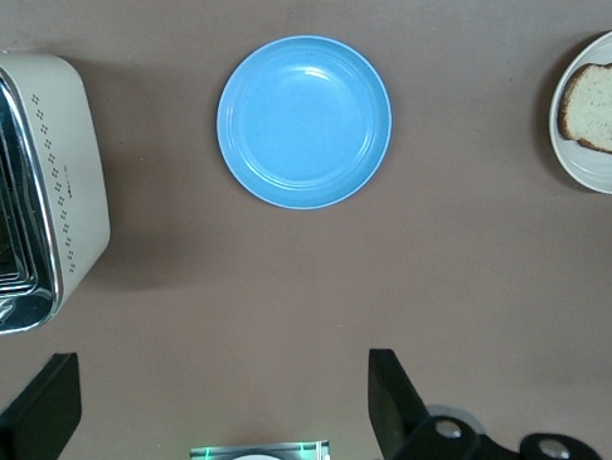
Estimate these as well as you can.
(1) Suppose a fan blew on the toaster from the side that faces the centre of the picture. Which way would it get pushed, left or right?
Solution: Left
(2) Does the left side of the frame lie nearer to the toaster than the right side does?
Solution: Yes
